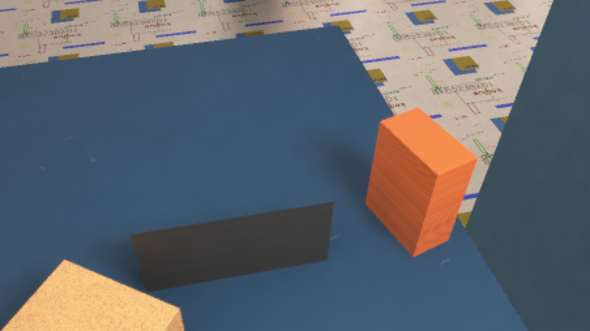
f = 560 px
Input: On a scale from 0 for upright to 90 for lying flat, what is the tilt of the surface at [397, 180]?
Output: Around 0 deg.
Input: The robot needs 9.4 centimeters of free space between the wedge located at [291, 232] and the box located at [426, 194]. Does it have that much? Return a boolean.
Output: False
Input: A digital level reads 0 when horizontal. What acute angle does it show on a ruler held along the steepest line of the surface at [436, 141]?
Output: Around 0 deg.
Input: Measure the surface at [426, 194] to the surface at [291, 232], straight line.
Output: Around 10.2 centimeters.
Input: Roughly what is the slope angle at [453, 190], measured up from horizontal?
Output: Around 90 deg.
